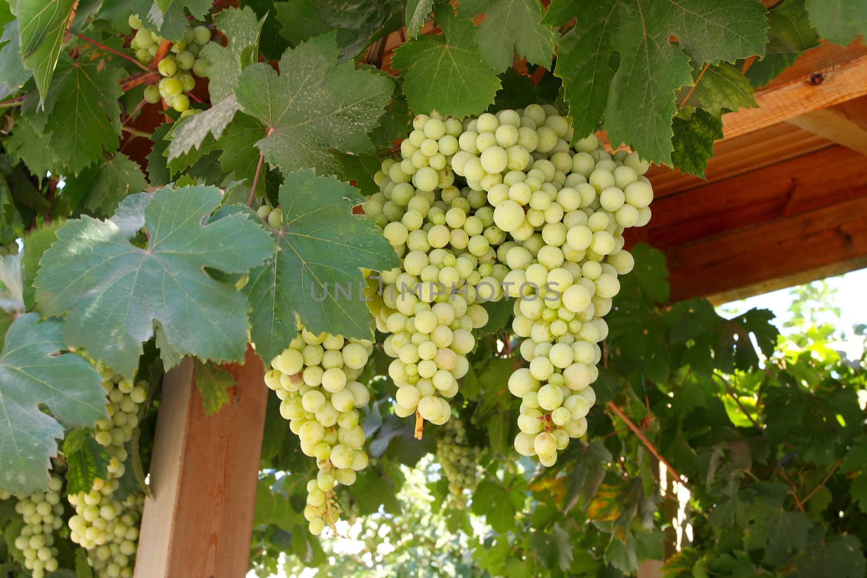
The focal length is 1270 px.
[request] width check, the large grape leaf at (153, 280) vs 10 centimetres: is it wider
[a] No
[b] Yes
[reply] [b]
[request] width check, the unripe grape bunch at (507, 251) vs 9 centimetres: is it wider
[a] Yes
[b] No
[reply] [a]
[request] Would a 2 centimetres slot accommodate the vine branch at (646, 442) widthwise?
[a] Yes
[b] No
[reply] [a]
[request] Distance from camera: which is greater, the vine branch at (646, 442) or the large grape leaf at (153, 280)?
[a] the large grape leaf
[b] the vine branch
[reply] [b]
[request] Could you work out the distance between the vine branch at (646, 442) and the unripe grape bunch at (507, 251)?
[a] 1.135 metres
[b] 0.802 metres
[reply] [b]
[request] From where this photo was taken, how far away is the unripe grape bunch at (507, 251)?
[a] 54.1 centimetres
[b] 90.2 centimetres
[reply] [b]
